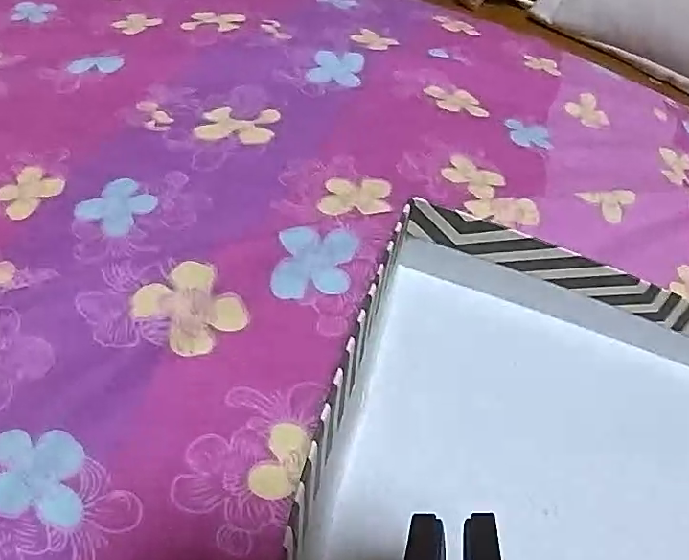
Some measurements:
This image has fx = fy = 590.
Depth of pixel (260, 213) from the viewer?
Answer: about 27.2 cm
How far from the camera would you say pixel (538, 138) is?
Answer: about 37.9 cm
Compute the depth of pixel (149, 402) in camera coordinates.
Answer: about 19.4 cm
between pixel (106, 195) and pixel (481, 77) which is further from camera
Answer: pixel (481, 77)
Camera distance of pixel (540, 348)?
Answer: about 23.7 cm
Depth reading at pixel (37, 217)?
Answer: about 24.9 cm
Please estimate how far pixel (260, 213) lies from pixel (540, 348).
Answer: about 14.0 cm
